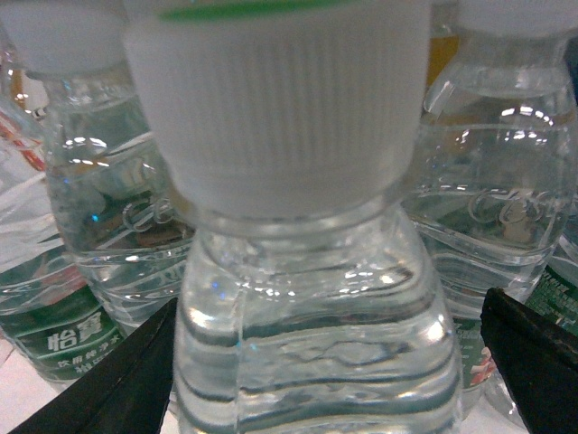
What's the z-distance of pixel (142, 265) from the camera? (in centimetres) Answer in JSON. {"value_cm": 13.2}
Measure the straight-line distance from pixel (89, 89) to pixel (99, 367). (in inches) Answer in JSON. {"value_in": 3.2}
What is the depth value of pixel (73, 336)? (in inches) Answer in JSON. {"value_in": 6.6}
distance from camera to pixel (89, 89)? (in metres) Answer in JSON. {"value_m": 0.108}
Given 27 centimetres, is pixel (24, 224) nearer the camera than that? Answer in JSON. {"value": true}
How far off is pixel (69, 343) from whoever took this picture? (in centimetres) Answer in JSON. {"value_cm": 16.9}
